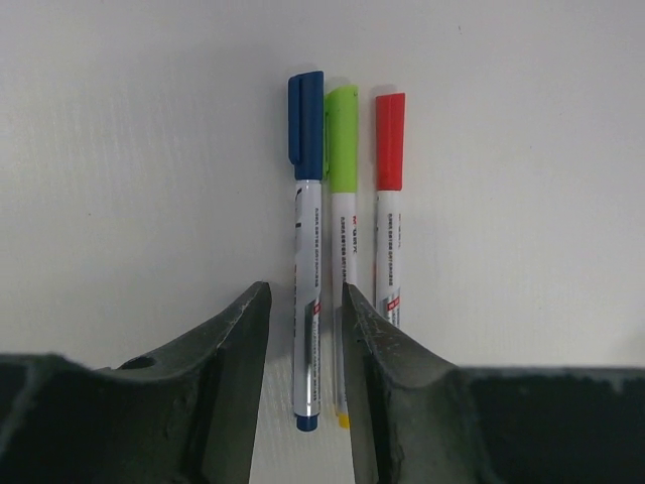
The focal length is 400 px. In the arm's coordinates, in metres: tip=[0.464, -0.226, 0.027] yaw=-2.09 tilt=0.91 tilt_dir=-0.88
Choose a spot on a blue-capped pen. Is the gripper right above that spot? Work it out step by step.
Blue-capped pen: pixel (307, 232)
Spot straight below the gripper: (317, 291)
Error right in the image ≈ -0.004 m
Error up in the image ≈ 0.023 m
Image right, in the arm's axes = (cos(yaw), sin(yaw)) = (cos(-2.09), sin(-2.09)) = (-0.496, -0.868)
Image up, in the arm's axes = (-sin(yaw), cos(yaw)) = (0.868, -0.496)
Move = error right × image right + error up × image up = -0.004 × (-0.496, -0.868) + 0.023 × (0.868, -0.496) = (0.022, -0.008) m
Target = tip + move = (0.464, -0.226) + (0.022, -0.008) = (0.486, -0.234) m
Length of the move = √(0.022² + (-0.008)²) = 0.023 m
Lined up (within 0.02 m)? 0.023 ≥ 0.02, so no
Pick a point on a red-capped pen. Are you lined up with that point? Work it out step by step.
Red-capped pen: pixel (390, 193)
Spot straight below the gripper: (317, 291)
Error right in the image ≈ 0.033 m
Error up in the image ≈ 0.039 m
Image right, in the arm's axes = (cos(yaw), sin(yaw)) = (cos(-2.09), sin(-2.09)) = (-0.496, -0.868)
Image up, in the arm's axes = (-sin(yaw), cos(yaw)) = (0.868, -0.496)
Move = error right × image right + error up × image up = 0.033 × (-0.496, -0.868) + 0.039 × (0.868, -0.496) = (0.017, -0.048) m
Target = tip + move = (0.464, -0.226) + (0.017, -0.048) = (0.481, -0.274) m
Length of the move = √(0.017² + (-0.048)²) = 0.051 m
Lined up (within 0.02 m)? 0.051 ≥ 0.02, so no
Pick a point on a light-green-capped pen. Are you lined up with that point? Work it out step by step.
Light-green-capped pen: pixel (342, 193)
Spot straight below the gripper: (317, 291)
Error right in the image ≈ 0.009 m
Error up in the image ≈ 0.039 m
Image right, in the arm's axes = (cos(yaw), sin(yaw)) = (cos(-2.09), sin(-2.09)) = (-0.496, -0.868)
Image up, in the arm's axes = (-sin(yaw), cos(yaw)) = (0.868, -0.496)
Move = error right × image right + error up × image up = 0.009 × (-0.496, -0.868) + 0.039 × (0.868, -0.496) = (0.029, -0.027) m
Target = tip + move = (0.464, -0.226) + (0.029, -0.027) = (0.493, -0.253) m
Length of the move = √(0.029² + (-0.027)²) = 0.040 m
Lined up (within 0.02 m)? 0.040 ≥ 0.02, so no
